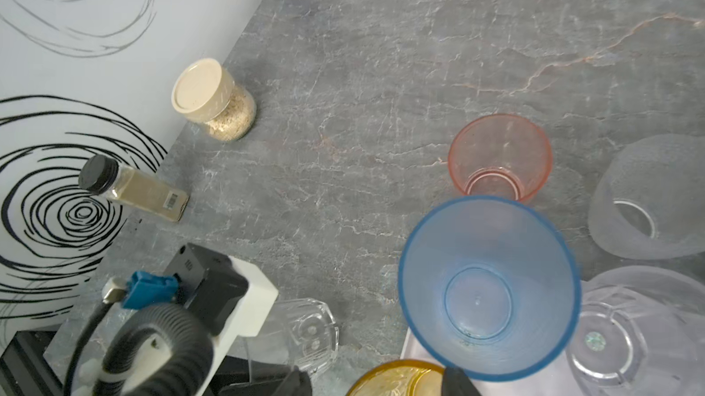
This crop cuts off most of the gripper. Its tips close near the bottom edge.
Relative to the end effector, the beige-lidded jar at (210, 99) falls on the left.
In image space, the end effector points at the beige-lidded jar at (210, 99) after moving up.
